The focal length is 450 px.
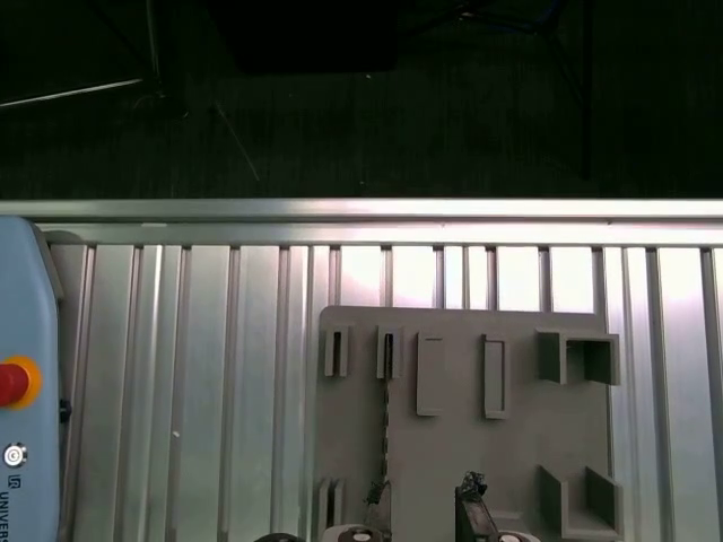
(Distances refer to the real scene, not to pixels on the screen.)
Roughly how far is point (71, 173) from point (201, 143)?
346 millimetres

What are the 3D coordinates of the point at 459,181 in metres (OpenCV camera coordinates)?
(0.241, -0.233, 1.102)

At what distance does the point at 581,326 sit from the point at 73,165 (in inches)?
50.00

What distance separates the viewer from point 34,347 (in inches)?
12.27

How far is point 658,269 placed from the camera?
331 millimetres

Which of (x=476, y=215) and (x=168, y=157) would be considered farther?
(x=168, y=157)

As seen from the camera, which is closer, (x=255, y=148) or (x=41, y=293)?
(x=41, y=293)

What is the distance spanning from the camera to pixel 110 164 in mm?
1151

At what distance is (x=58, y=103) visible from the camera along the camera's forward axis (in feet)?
3.855

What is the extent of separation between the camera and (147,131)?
116.3 centimetres

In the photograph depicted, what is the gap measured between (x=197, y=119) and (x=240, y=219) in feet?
3.112

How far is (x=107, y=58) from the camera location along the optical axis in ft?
3.843

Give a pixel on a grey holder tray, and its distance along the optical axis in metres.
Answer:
[514,453], 0.316 metres

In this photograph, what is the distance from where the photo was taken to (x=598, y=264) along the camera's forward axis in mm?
335

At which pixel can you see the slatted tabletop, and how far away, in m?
(205, 374), 0.339 m

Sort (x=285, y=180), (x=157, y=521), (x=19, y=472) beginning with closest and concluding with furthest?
1. (x=19, y=472)
2. (x=157, y=521)
3. (x=285, y=180)

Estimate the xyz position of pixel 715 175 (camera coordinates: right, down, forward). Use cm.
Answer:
(85.6, -24.2, 106.8)

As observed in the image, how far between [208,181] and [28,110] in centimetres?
53.2

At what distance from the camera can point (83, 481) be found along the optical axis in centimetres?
33.6
